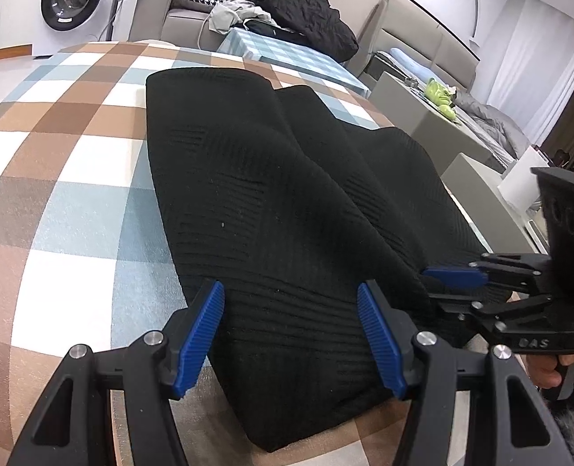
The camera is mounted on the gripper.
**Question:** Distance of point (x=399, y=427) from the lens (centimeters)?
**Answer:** Roughly 15.2 centimeters from the viewpoint.

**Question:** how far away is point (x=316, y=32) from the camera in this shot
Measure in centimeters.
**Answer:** 143.5 centimeters or so.

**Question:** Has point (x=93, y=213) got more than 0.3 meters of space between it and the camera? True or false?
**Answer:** False.

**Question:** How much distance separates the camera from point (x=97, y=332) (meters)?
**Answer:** Close to 0.126 meters.

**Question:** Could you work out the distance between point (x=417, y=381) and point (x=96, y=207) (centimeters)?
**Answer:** Somewhere around 22.5 centimeters.

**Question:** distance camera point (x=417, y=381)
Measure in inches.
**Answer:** About 2.4 inches.

